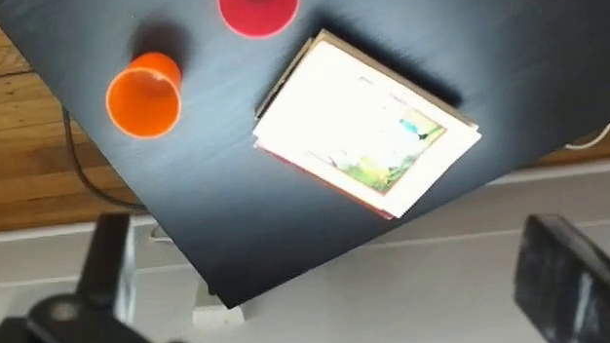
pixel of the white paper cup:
Not visible.
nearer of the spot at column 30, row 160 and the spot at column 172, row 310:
The spot at column 172, row 310.
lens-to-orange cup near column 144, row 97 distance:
75.7 centimetres.
